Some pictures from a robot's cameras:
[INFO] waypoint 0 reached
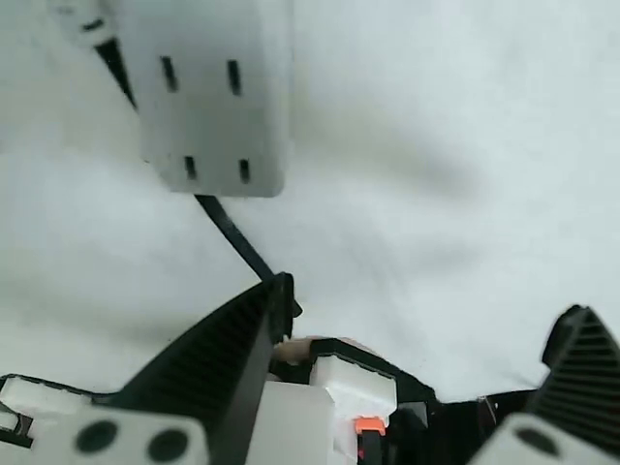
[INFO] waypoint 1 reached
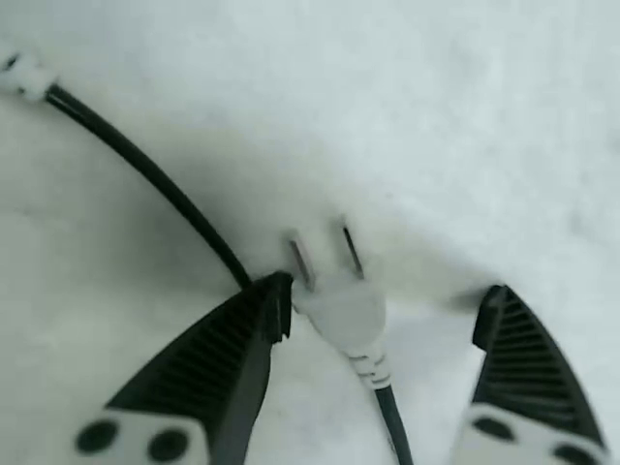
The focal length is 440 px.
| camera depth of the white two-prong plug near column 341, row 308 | 12.5 cm |
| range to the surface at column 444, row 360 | 13.9 cm |
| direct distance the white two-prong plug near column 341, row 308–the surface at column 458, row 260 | 3.5 cm |
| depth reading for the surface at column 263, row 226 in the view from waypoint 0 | 15.4 cm |
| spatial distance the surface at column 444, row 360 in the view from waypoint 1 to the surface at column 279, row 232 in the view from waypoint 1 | 6.8 cm |
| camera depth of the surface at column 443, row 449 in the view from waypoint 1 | 15.9 cm |
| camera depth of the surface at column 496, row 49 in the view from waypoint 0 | 9.4 cm |
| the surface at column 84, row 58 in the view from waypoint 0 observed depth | 10.7 cm |
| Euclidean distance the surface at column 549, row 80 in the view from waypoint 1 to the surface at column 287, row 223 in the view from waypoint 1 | 7.0 cm |
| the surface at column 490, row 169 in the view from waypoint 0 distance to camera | 12.2 cm |
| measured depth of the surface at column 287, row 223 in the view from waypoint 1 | 11.6 cm |
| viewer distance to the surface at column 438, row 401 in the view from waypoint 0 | 27.4 cm |
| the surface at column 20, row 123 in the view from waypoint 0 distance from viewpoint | 12.6 cm |
